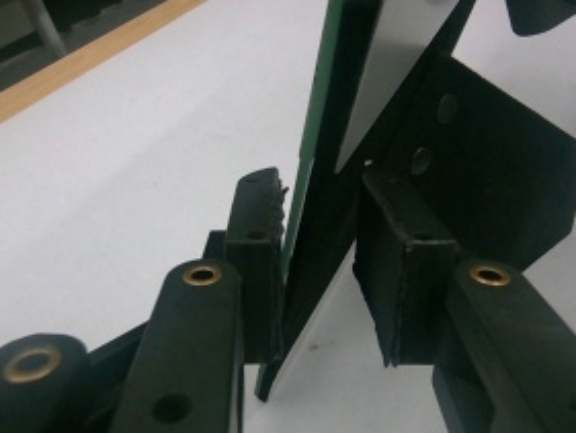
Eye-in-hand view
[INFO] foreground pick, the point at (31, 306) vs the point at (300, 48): The point at (31, 306)
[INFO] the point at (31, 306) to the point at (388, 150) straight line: 19.2 centimeters
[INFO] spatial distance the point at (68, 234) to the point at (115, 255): 3.7 centimeters
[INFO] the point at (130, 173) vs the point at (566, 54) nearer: The point at (130, 173)
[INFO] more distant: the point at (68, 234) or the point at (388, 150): The point at (68, 234)
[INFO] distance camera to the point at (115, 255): 23.4 centimeters
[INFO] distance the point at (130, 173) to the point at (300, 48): 18.7 centimeters
